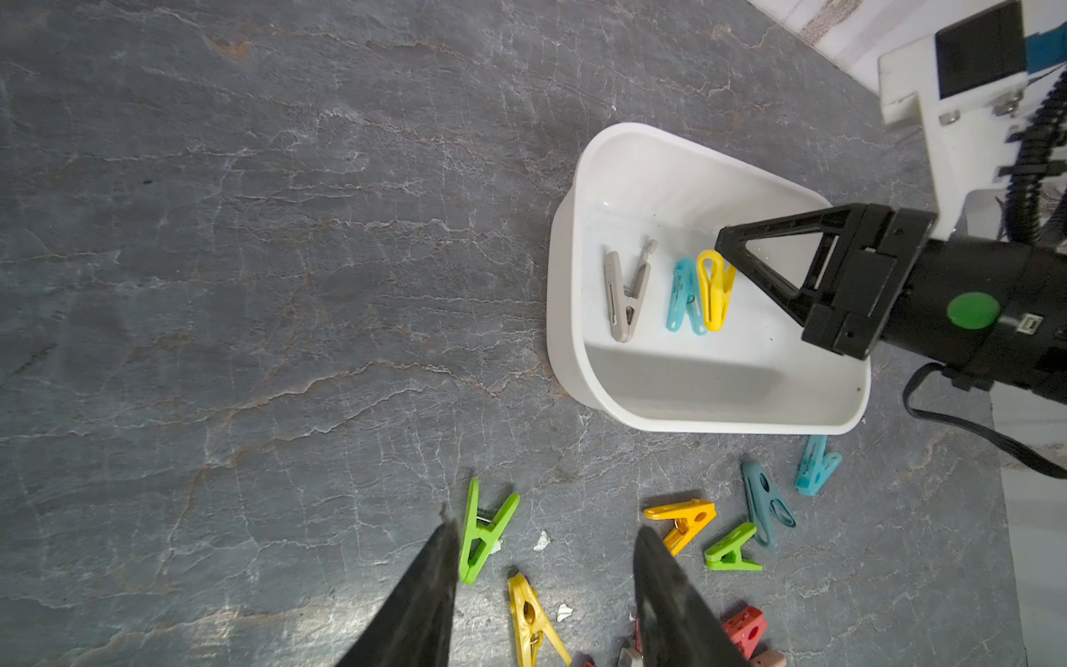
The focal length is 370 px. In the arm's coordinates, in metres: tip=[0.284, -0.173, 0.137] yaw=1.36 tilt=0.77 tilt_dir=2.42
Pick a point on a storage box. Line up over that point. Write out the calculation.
Storage box: at (682, 387)
Where the gripper would land: (445, 466)
Offset right in the image ≈ 0.171 m
Offset up in the image ≈ 0.044 m
Image right, in the arm's axes = (cos(yaw), sin(yaw)) = (cos(1.36), sin(1.36)) = (0.209, 0.978)
Image up, in the arm's axes = (-sin(yaw), cos(yaw)) = (-0.978, 0.209)
Move = offset right * image right + offset up * image up = 0.171 * (0.209, 0.978) + 0.044 * (-0.978, 0.209) = (-0.007, 0.176) m
New position = tip + move = (0.284, -0.173) + (-0.007, 0.176) = (0.277, 0.003) m
Distance to move = sqrt((-0.007)^2 + 0.176^2) = 0.176 m
Already lined up (within 0.02 m)? 0.176 >= 0.02, so no
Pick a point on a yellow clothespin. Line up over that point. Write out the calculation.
Yellow clothespin: at (716, 300)
Where the gripper would land: (445, 466)
Offset right in the image ≈ 0.180 m
Offset up in the image ≈ 0.100 m
Image right, in the arm's axes = (cos(yaw), sin(yaw)) = (cos(1.36), sin(1.36)) = (0.209, 0.978)
Image up, in the arm's axes = (-sin(yaw), cos(yaw)) = (-0.978, 0.209)
Move = offset right * image right + offset up * image up = 0.180 * (0.209, 0.978) + 0.100 * (-0.978, 0.209) = (-0.060, 0.197) m
New position = tip + move = (0.284, -0.173) + (-0.060, 0.197) = (0.224, 0.024) m
Distance to move = sqrt((-0.060)^2 + 0.197^2) = 0.206 m
Already lined up (within 0.02 m)? 0.206 >= 0.02, so no
